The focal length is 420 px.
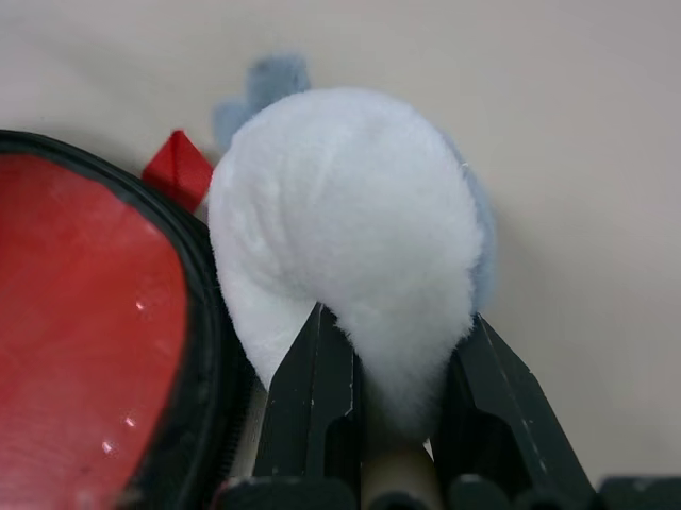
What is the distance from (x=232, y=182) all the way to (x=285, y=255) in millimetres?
21

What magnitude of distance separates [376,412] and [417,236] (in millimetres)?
29

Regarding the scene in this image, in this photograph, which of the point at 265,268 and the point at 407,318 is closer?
the point at 407,318

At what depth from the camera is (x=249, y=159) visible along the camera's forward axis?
0.08 meters

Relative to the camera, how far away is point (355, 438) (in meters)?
0.06

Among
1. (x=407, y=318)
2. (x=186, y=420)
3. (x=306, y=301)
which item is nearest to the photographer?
(x=407, y=318)

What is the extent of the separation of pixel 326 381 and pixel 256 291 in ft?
0.12

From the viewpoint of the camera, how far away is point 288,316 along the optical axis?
89 millimetres

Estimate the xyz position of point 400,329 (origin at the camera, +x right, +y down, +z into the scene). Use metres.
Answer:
(0.010, 0.011, 0.064)

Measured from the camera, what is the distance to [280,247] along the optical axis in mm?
79

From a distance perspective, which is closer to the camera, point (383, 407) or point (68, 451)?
point (383, 407)

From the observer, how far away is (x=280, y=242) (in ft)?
0.26

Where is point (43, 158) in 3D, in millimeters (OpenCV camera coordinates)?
(-106, -35, 151)

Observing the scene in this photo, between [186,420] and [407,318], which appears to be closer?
[407,318]

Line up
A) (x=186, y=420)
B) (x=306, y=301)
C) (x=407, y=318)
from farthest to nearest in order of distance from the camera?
(x=186, y=420), (x=306, y=301), (x=407, y=318)

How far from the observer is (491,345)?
6.6 centimetres

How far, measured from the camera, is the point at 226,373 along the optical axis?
4.72 inches

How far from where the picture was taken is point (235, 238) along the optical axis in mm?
90

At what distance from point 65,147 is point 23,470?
10.7 cm

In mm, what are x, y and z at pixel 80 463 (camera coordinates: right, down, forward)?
(-76, 62, 123)

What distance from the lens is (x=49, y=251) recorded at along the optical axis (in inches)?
5.81

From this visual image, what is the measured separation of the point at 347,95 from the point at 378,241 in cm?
3.1
